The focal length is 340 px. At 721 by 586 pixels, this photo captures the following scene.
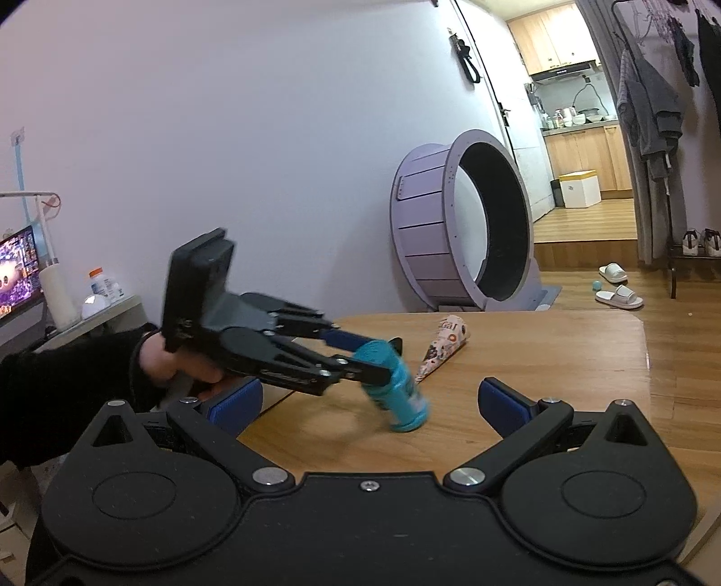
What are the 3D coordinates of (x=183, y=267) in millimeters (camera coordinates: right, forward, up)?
(-143, 230, 24)

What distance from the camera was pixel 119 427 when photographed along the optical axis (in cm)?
6.8

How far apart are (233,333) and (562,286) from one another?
1836mm

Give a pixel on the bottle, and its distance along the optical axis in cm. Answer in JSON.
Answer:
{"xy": [406, 402], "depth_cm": 30.5}

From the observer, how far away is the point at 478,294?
4.093ft

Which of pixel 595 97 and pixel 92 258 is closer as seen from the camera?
pixel 92 258

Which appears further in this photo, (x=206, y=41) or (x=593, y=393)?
(x=206, y=41)

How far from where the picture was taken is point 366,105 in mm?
1352

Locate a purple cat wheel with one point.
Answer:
(464, 235)

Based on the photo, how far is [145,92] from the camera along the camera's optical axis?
76.0 cm

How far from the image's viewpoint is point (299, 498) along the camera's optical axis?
52 millimetres

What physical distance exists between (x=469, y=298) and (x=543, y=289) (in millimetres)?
720

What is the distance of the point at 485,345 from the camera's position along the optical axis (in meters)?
0.425

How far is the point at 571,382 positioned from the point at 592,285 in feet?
5.249

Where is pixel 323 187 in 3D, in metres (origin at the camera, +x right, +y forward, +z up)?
(-0.179, 1.241, 0.427)

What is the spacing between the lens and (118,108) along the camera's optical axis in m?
0.711

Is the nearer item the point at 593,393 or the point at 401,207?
the point at 593,393

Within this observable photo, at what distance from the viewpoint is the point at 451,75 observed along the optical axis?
177.7 cm

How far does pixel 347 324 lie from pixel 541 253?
1783 mm
